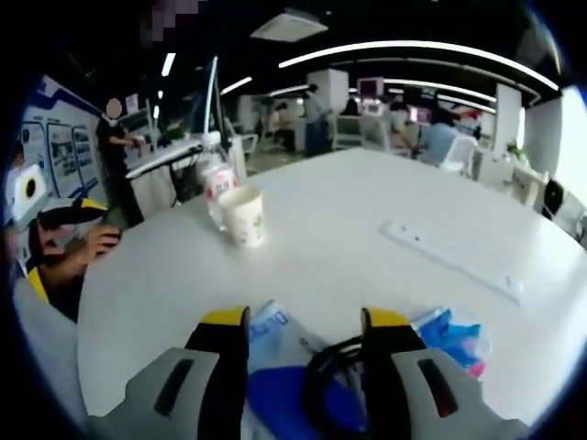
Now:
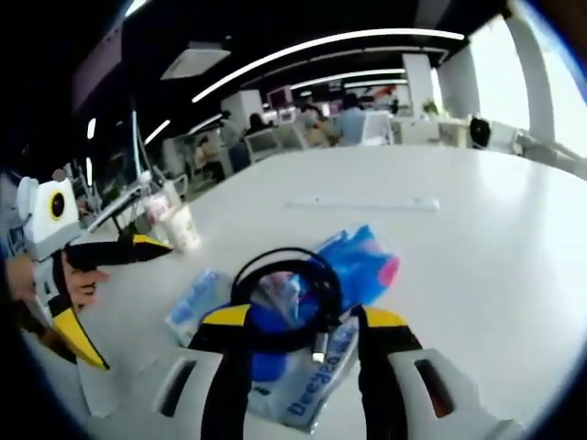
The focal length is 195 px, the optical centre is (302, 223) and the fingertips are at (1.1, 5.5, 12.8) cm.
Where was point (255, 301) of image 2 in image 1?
[336, 379]
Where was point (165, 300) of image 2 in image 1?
[204, 305]
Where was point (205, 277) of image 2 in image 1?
[270, 316]
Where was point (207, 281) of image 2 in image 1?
[271, 323]
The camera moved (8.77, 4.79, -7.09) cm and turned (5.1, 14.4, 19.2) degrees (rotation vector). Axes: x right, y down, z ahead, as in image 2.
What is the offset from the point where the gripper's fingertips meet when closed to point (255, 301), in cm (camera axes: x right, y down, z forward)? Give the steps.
In image 1: (336, 379)
Lens distortion: too large to triangulate
Estimated depth ≈ 19.4 cm
Right of the camera ≈ -5.1 cm
Down from the camera ≈ 8.4 cm
Offset = (right, down, depth) - fingertips = (-5.1, 8.4, 19.4) - (1.1, 5.5, 12.8) = (-6.2, 2.9, 6.6) cm
Between the fingers? no
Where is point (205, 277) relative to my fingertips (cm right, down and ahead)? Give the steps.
In image 1: (270, 316)
Lens distortion: significant, but it mostly cancels in the depth
Corrected for the turn = (270, 316) rotated by (-5.1, -14.4, -19.2) degrees = (255, 359)
Parallax in y = 359 - 277 = 82 px
Pixels from centre = 359 - 223 = 136 px
Depth = (focal length * move down - pixels from centre * move ahead) / parallax = (195 * 4.79 - 136 * (-7.09)) / 82 = (934.05 - (-964.24)) / 82 = 1898.29 / 82 = 23.1 cm
Right of the camera ≈ -12.9 cm
Down from the camera ≈ 7.3 cm
Offset = (right, down, depth) - fingertips = (-12.9, 7.3, 23.1) - (1.1, 5.5, 12.8) = (-14.0, 1.8, 10.3) cm
Between the fingers? no
